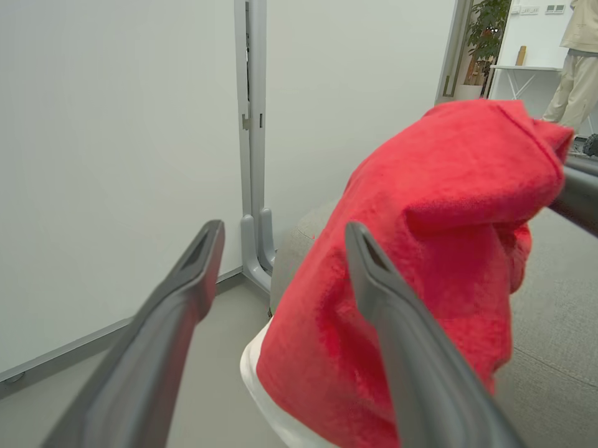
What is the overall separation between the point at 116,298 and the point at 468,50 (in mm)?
5118

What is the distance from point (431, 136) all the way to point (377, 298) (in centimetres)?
7.8

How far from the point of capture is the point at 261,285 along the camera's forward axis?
2.740 feet

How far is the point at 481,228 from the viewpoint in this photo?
11.5 cm

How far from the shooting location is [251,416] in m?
0.582

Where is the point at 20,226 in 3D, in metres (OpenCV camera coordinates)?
(-0.466, 0.004, 0.466)

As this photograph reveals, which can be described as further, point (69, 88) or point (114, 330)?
point (114, 330)

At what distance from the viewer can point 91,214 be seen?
21.35 inches

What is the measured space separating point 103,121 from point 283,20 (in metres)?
0.467

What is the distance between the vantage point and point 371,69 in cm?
97.7

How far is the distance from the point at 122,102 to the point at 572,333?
73.1 centimetres

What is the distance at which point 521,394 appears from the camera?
1.156 feet

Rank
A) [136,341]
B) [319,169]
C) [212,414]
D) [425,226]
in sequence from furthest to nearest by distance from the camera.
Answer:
[319,169] > [212,414] > [425,226] > [136,341]

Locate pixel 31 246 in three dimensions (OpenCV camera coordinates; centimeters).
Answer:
(-46.5, 4.1, 48.8)

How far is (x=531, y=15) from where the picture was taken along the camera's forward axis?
3.017m

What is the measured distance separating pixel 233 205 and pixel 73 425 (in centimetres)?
74.9

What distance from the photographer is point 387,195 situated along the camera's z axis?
11.7 centimetres

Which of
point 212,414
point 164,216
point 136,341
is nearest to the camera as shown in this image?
point 136,341

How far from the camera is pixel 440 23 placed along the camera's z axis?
1172 millimetres

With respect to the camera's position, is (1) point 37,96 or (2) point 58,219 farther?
(2) point 58,219

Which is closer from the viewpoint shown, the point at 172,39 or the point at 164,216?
the point at 172,39

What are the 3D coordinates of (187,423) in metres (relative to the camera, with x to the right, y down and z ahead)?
(-0.206, 0.374, 0.558)

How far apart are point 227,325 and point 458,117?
0.761 metres
